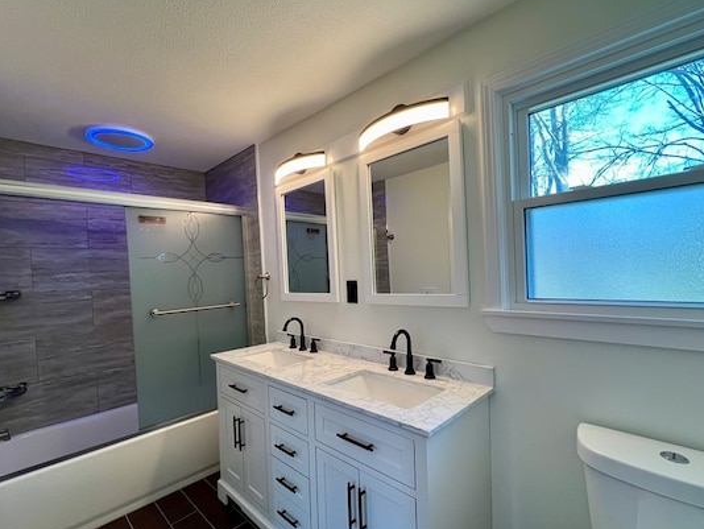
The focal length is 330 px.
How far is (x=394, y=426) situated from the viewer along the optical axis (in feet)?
3.50

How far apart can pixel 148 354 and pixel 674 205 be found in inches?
111

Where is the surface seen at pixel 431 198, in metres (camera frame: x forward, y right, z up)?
(1.55, 0.37, 0.30)

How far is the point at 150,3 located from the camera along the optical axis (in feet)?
4.07

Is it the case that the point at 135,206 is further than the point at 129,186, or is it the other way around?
the point at 129,186

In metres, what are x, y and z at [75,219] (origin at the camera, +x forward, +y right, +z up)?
(2.51, -2.05, 0.32)

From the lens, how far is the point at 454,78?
1.44m

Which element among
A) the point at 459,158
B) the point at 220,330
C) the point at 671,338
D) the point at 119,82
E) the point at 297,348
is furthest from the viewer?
the point at 220,330

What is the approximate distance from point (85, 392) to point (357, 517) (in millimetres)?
2368

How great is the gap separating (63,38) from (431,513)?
2218mm

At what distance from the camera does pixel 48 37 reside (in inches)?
54.2

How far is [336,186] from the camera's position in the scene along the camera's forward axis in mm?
1927

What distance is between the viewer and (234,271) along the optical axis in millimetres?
2647

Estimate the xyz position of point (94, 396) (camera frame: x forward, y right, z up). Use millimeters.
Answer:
(2468, -1943, -1005)

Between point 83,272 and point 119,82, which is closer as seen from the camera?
point 119,82

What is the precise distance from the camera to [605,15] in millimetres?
1091

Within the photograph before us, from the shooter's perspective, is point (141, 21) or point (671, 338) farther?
point (141, 21)

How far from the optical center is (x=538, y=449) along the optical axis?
120 cm

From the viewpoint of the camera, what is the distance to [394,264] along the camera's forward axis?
169 centimetres

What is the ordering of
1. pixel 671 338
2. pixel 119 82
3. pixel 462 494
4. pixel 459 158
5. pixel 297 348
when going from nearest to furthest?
pixel 671 338 → pixel 462 494 → pixel 459 158 → pixel 119 82 → pixel 297 348

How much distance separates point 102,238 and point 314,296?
1.83 m

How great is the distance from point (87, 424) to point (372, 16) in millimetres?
3121

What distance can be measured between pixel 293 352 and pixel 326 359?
323 millimetres
